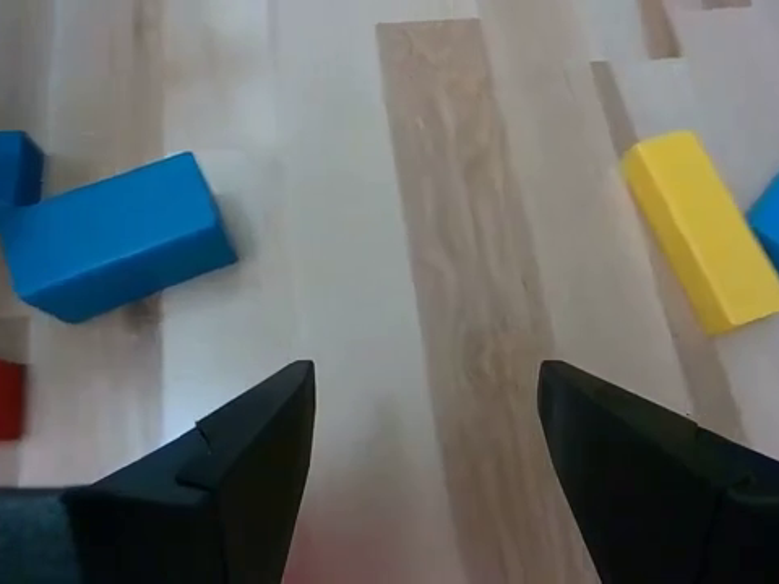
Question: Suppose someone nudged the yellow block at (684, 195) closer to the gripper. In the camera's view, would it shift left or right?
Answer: Left.

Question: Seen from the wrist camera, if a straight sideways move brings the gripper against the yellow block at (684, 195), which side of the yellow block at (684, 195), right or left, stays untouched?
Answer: Right.

